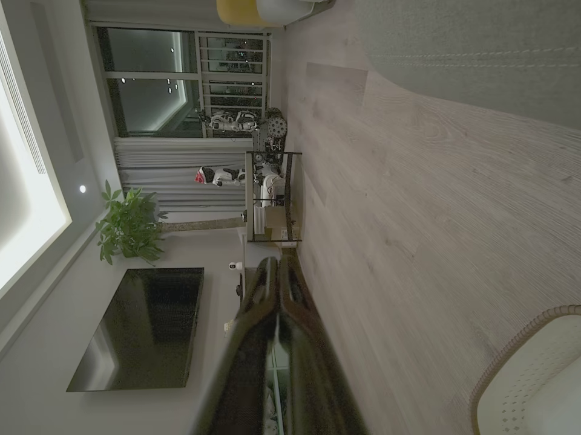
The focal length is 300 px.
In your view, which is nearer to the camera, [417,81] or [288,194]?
[417,81]

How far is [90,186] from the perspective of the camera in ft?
11.785

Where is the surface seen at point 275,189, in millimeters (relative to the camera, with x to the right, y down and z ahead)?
(-148, -279, 3043)

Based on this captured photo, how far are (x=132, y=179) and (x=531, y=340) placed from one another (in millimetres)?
4107

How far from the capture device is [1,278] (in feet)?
7.830

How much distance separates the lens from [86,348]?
210.1cm

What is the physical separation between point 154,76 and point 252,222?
244.9 centimetres

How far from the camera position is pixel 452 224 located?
725 millimetres

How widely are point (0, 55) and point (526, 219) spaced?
366.7 centimetres

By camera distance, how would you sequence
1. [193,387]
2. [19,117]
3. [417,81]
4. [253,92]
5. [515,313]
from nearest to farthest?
[417,81] → [515,313] → [193,387] → [19,117] → [253,92]

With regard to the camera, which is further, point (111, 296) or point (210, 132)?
point (210, 132)

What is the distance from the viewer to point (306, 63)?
2.192m

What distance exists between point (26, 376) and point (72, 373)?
32.0 centimetres

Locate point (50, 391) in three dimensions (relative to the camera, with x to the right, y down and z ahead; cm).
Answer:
(-155.9, 113.9, 185.2)

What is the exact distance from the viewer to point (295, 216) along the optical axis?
9.230ft

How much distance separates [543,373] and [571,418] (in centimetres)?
6.6

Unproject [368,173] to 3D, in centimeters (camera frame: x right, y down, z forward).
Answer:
(30.6, -17.0, 119.7)

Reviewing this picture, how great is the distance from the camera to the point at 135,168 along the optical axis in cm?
369.2

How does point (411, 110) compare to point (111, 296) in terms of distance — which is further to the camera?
point (111, 296)

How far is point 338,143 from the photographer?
5.065 ft

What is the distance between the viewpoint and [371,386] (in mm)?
1223

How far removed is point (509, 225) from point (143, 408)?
211.7 cm

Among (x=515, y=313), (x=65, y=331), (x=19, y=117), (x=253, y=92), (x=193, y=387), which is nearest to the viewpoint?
(x=515, y=313)
